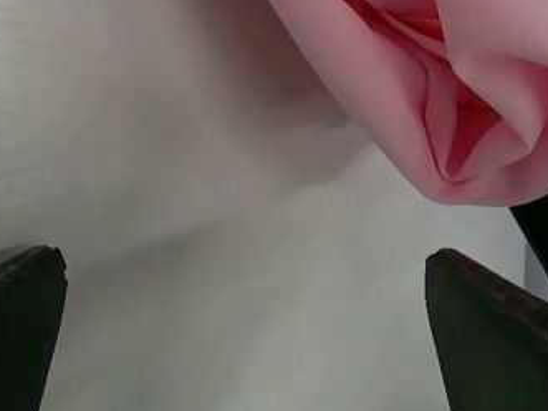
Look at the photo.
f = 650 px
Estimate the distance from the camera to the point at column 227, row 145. Estimated at 21.8 centimetres.
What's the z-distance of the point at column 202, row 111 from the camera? Roughly 20.5 centimetres.
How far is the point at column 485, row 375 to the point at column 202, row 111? I'd say 12.6 centimetres.
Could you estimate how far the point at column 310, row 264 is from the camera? Somewhere near 27.9 centimetres.
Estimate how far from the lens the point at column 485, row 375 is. The depth is 11.0 centimetres.
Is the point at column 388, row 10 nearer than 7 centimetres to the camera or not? No.
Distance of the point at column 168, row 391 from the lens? 20.1 centimetres or so.
